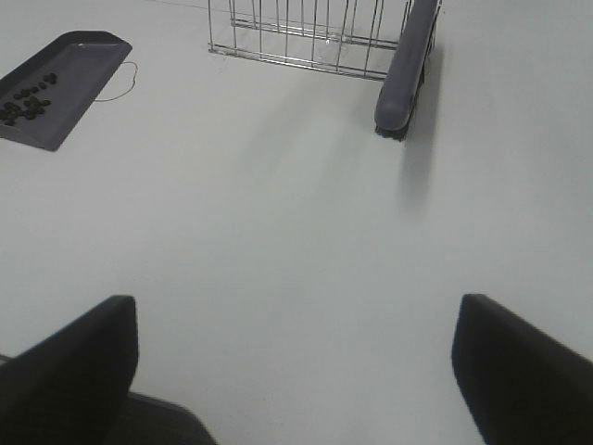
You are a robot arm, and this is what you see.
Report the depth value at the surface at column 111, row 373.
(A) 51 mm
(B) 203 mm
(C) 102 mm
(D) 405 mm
C
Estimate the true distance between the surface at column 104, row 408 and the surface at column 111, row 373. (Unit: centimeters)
0.7 cm
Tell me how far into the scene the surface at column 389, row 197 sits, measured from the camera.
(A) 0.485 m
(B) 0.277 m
A
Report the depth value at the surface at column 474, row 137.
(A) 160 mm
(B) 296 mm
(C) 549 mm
C
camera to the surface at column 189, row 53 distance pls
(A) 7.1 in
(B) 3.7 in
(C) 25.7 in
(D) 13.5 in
C
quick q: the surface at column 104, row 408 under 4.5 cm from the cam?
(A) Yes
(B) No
B
